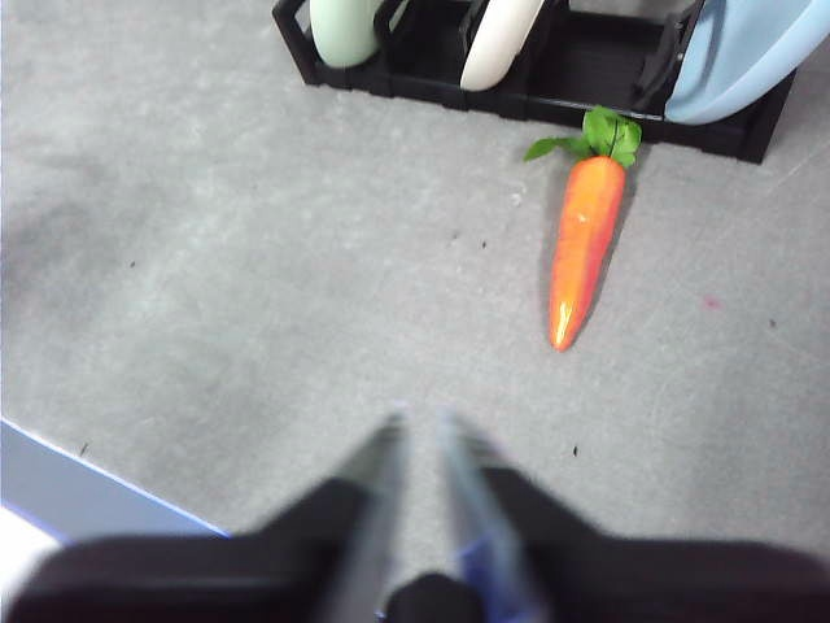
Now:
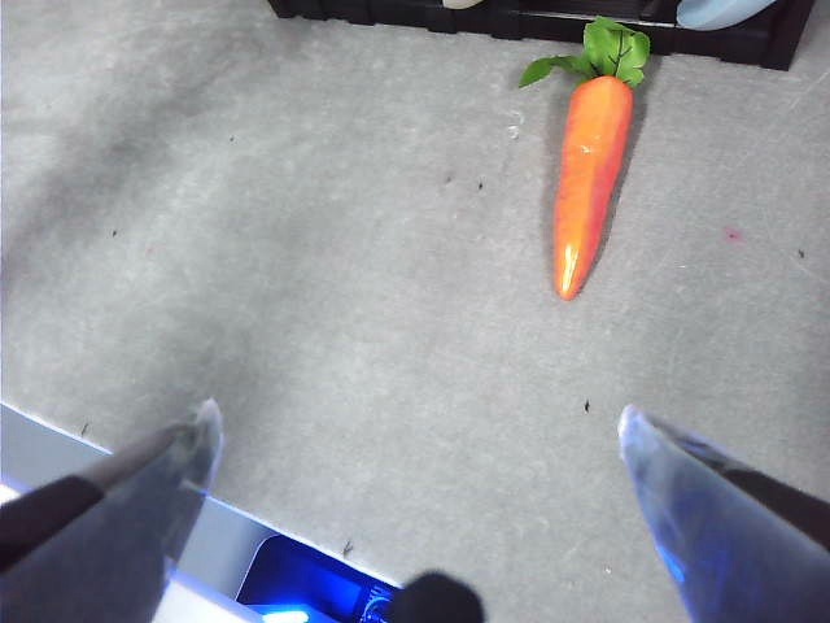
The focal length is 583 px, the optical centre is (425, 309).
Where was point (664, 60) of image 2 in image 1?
[653, 148]
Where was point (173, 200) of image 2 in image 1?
[193, 238]
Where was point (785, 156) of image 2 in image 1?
[758, 237]
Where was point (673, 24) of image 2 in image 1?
[661, 117]
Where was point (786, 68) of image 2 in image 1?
[759, 162]
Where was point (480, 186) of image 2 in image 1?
[483, 244]
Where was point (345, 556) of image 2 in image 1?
hidden
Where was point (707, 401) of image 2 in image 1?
[686, 452]
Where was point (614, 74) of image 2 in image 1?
[609, 156]
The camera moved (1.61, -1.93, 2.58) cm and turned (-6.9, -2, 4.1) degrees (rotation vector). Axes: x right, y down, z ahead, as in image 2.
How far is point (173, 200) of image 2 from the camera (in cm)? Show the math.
In image 1: (193, 238)
Lens distortion: small
Without the rotation = (193, 238) rotated by (6.9, 2, -4.1) degrees = (205, 183)
Parallax in x = 205 - 173 = 32 px
Pixels from centre = 205 - 425 = -220 px
Depth = (focal length * move right - pixels from centre * move ahead) / parallax = (583 * 1.61 - (-220) * 2.58) / 32 = (938.63 - (-567.6)) / 32 = 1506.23 / 32 = 47.1 cm
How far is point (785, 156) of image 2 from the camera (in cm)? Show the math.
In image 1: (758, 237)
Lens distortion: small
Without the rotation = (758, 237) rotated by (6.9, 2, -4.1) degrees = (786, 136)
Parallax in y = 136 - 156 = -20 px
Pixels from centre = 136 - 309 = -173 px
Depth = (focal length * move down - pixels from centre * move ahead) / parallax = (583 * (-1.93) - (-173) * 2.58) / (-20) = (-1125.19 - (-446.34)) / (-20) = -678.85 / (-20) = 33.9 cm
